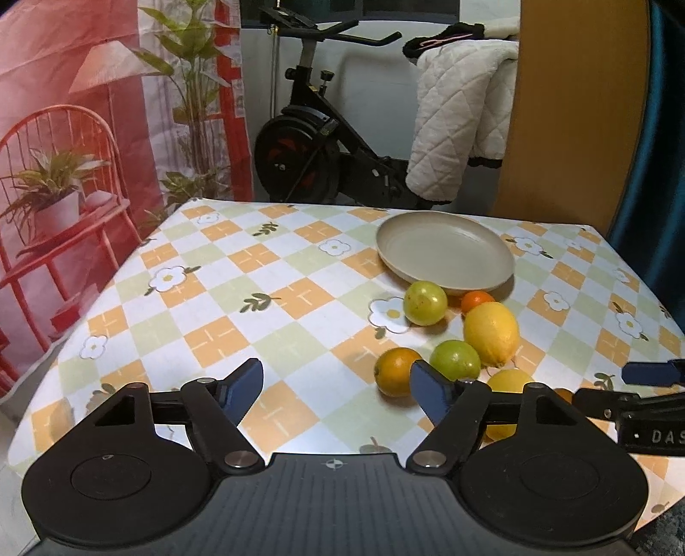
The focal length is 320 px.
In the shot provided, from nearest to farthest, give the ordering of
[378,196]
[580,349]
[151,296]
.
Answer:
1. [580,349]
2. [151,296]
3. [378,196]

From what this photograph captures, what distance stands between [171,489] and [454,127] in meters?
0.900

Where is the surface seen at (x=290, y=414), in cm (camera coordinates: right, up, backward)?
(-3.7, -10.5, -25.4)

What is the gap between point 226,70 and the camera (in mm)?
842

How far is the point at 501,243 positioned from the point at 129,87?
952mm

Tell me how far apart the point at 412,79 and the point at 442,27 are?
0.931ft

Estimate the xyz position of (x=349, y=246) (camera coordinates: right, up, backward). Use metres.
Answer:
(0.021, 0.060, -0.454)

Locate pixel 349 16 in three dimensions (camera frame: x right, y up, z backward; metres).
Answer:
(0.071, 1.313, -1.121)

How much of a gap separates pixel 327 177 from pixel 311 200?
6.08 inches

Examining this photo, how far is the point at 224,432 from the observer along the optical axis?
2.73 inches

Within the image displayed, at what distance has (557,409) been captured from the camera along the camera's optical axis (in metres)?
0.070

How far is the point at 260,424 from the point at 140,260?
343 mm

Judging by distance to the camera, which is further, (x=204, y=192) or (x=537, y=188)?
(x=204, y=192)

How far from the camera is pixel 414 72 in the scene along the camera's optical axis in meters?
1.081

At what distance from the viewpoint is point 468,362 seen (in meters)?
0.247

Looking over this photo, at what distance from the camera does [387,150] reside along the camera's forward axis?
1363 mm

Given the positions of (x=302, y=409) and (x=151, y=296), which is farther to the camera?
(x=151, y=296)

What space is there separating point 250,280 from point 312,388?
0.580 ft

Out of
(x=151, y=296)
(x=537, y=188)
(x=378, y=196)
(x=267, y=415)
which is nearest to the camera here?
(x=267, y=415)

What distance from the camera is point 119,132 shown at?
648 mm

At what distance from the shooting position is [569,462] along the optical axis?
48 millimetres

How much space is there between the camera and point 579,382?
0.845 ft

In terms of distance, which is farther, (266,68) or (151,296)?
(266,68)
